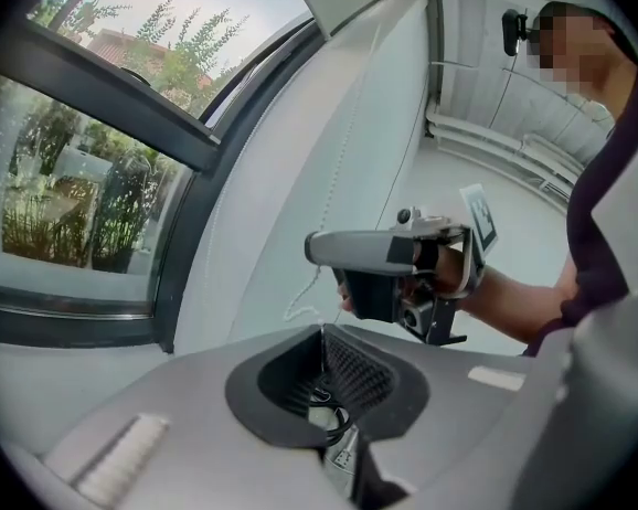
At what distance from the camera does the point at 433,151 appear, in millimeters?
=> 1488 millimeters.
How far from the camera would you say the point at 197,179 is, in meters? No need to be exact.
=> 0.38 meters.
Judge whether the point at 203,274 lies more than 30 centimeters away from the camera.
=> Yes.
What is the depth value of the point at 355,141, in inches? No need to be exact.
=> 14 inches.
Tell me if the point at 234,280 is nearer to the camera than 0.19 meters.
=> No.
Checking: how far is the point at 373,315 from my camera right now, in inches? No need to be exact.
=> 7 inches.
